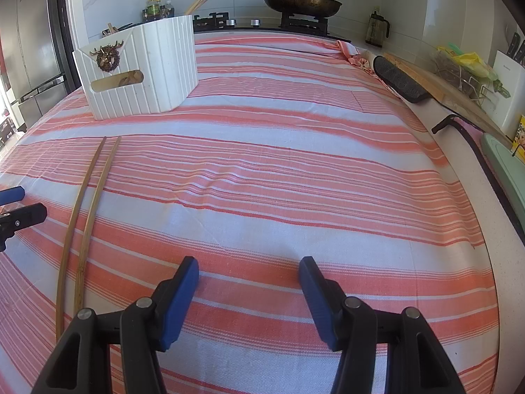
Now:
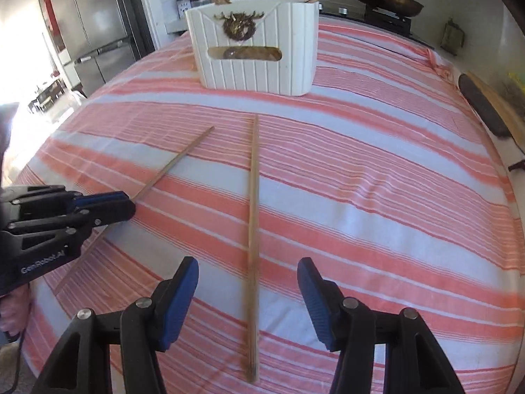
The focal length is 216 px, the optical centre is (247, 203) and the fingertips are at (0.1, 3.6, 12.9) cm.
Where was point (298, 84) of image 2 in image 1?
[164, 100]
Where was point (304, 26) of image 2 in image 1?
[158, 45]
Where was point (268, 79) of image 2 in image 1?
[138, 101]
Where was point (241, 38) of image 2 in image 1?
[110, 68]
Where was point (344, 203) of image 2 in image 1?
[171, 204]
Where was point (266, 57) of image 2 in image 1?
[132, 81]
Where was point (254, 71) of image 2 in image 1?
[126, 96]
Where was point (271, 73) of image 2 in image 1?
[139, 95]
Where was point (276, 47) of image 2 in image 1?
[138, 70]
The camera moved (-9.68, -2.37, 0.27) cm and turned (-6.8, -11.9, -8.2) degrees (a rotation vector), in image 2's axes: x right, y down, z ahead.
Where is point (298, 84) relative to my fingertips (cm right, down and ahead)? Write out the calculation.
Match in image 1: (164, 100)
Lens distortion: too large to triangulate
Depth by eye ≈ 23.2 cm
Right of the camera ≈ 6.3 cm
Down from the camera ≈ -14.6 cm
Offset = (right, down, depth) - fingertips = (6.3, -14.6, 23.2) - (0.1, 3.6, 12.9) = (6.2, -18.2, 10.3) cm
Would closing now pinch that exact spot? no
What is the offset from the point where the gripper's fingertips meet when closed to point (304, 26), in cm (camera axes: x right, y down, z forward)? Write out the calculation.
Match in image 1: (158, 45)
Lens distortion: too large to triangulate
Depth by eye ≈ 16.7 cm
Right of the camera ≈ 6.1 cm
Down from the camera ≈ -18.9 cm
Offset = (right, down, depth) - fingertips = (6.1, -18.9, 16.7) - (0.1, 3.6, 12.9) = (6.0, -22.5, 3.8) cm
Would closing now pinch that exact spot? no
